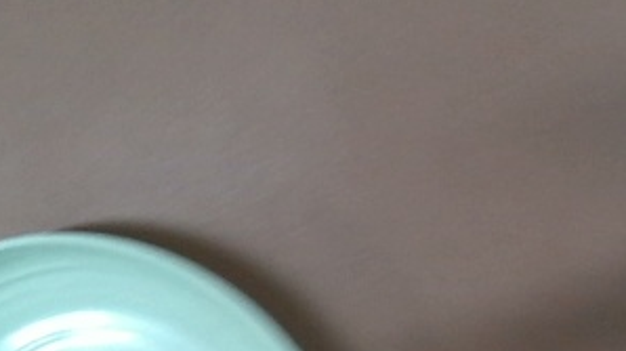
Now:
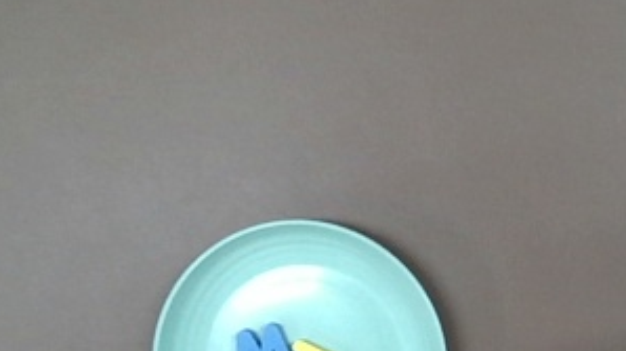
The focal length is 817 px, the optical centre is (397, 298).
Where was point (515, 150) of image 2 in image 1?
[424, 46]
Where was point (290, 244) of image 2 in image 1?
[40, 279]
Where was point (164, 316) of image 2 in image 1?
out of view
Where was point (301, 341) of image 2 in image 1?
out of view
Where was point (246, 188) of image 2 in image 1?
out of view
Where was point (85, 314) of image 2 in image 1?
out of view
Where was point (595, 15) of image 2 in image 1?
out of view
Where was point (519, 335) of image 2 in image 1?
out of view
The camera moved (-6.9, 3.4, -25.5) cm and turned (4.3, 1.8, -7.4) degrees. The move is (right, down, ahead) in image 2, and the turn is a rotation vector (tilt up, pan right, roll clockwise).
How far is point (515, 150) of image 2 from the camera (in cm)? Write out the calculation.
Match in image 1: (424, 46)
Lens distortion: small
Corrected for the turn = (424, 46) rotated by (-4.3, -1.8, 7.4) degrees = (426, 116)
Shift in x = 426 - 515 = -89 px
Pixels from centre = 426 - 397 = 29 px
Depth = (focal length * move right - pixels from centre * move ahead) / shift = (817 * (-6.9) - 29 * (-25.5)) / (-89) = (-5637.3 - (-739.5)) / (-89) = -4897.8 / (-89) = 55.0 cm
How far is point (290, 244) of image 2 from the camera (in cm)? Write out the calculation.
Match in image 1: (40, 279)
Lens distortion: small
Corrected for the turn = (40, 279) rotated by (-4.3, -1.8, 7.4) degrees = (11, 292)
Shift in x = 11 - 290 = -279 px
Pixels from centre = 11 - 397 = -386 px
Depth = (focal length * move right - pixels from centre * move ahead) / shift = (817 * (-6.9) - (-386) * (-25.5)) / (-279) = (-5637.3 - 9843) / (-279) = -15480.3 / (-279) = 55.5 cm
